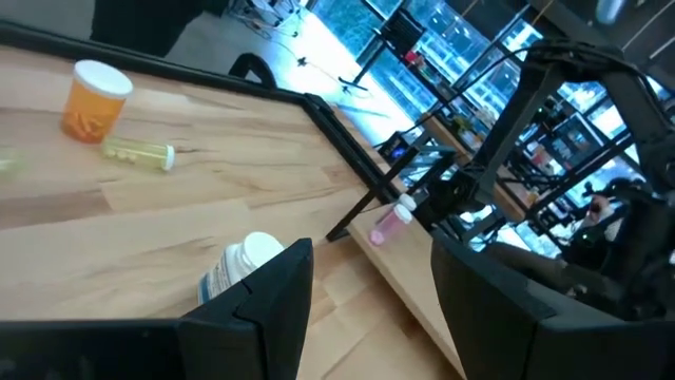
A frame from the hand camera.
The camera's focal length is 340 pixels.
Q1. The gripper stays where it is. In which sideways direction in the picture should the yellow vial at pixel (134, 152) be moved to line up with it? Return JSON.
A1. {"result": "right"}

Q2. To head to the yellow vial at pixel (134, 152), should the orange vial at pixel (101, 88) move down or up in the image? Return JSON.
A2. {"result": "down"}

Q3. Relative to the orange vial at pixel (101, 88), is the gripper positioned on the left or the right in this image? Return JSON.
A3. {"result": "right"}

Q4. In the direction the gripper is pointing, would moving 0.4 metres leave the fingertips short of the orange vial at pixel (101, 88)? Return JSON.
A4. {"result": false}

